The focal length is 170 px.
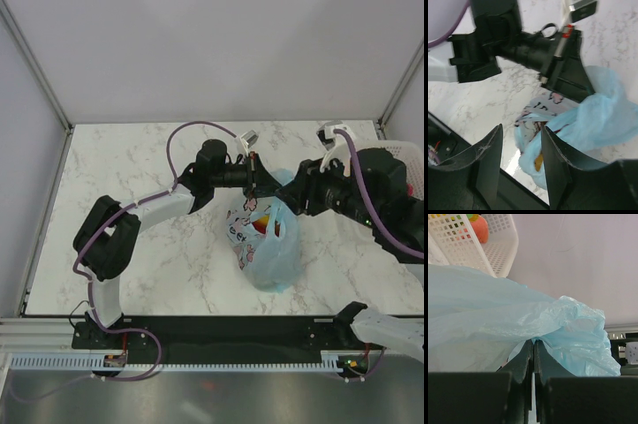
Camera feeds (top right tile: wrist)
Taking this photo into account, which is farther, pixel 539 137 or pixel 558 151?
pixel 539 137

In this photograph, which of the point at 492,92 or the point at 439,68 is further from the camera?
the point at 492,92

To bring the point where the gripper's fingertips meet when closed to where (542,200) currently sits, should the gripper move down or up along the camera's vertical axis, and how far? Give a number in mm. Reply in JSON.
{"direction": "down", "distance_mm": 240}

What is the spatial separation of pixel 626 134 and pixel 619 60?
0.336 metres

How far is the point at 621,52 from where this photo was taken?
52.2 centimetres

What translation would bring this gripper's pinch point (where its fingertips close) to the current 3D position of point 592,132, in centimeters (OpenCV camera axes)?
(8.4, 1.4, 7.0)

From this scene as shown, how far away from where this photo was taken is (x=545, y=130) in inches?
5.01

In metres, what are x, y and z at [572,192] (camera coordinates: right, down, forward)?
(0.014, 0.030, 0.060)

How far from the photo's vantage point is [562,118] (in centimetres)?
25.0

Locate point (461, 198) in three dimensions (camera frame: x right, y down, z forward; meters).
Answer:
(-0.025, 0.032, 0.057)

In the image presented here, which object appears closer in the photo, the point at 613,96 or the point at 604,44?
the point at 613,96

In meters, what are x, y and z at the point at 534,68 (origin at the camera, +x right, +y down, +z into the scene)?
(0.002, -0.062, 0.289)

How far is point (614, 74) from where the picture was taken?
0.818 feet

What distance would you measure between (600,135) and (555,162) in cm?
16.1

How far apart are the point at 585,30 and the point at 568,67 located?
379 mm

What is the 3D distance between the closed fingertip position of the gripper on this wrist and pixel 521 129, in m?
0.142

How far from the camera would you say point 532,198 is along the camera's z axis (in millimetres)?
473

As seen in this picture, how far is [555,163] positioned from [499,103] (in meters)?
0.516

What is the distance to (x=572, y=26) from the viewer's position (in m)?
0.248

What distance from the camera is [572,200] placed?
0.063 meters

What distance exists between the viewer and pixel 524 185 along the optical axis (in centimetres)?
49.1

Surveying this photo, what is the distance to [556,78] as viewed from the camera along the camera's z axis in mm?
264

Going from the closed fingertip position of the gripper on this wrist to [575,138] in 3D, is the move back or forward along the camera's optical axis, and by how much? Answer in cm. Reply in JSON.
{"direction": "forward", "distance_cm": 7.6}

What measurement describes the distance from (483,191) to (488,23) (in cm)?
22.2

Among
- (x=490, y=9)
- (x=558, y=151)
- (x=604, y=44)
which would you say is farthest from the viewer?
(x=604, y=44)

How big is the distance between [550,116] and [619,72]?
0.318 m

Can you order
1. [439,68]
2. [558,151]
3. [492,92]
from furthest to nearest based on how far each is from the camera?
[492,92]
[439,68]
[558,151]
